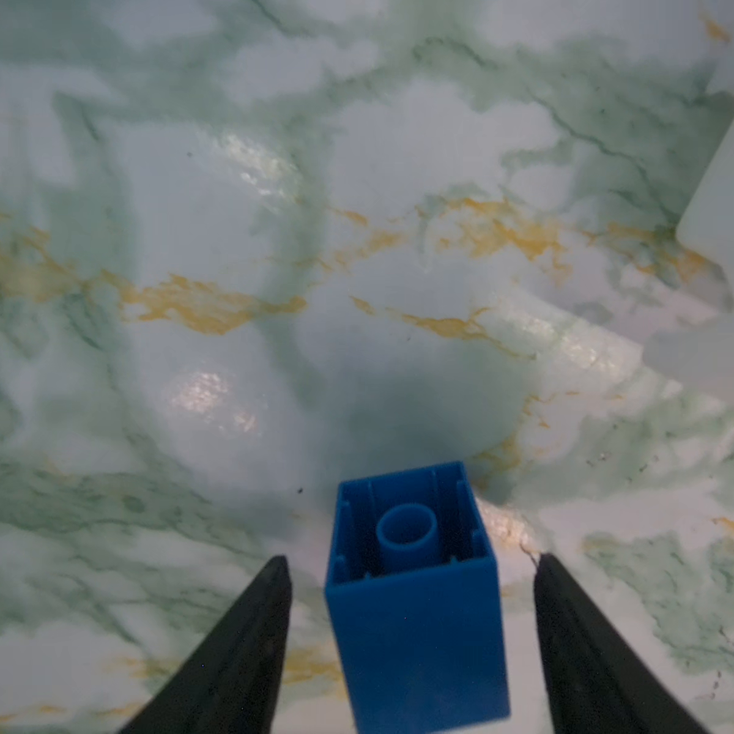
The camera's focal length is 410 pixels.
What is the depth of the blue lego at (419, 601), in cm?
7.5
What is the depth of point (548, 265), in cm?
9.4
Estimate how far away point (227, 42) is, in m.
0.078
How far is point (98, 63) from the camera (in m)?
0.077
